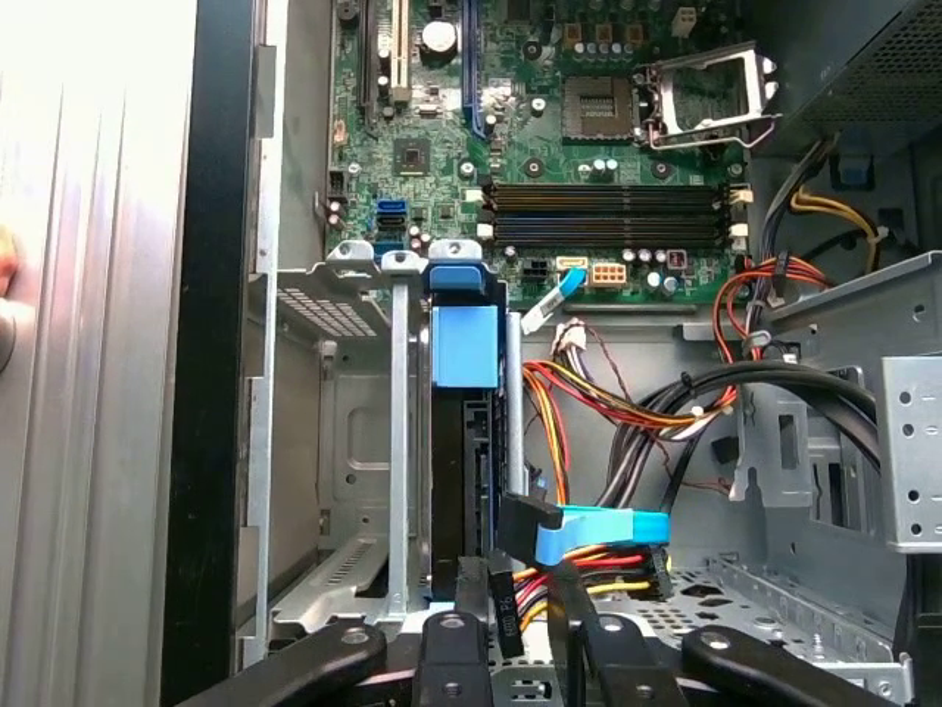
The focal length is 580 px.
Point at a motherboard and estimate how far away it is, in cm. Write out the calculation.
Pixel: (492, 118)
Endpoints: (331, 153), (744, 153)
Size in pixels = 744 - 331 = 413 px
Actual size ≈ 24.2 cm
Depth = focal length * actual size / size in pixels = 580 * 24.2 / 413 = 34.0 cm
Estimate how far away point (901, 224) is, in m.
0.35
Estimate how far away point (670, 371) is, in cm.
34.0
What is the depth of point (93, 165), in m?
0.36
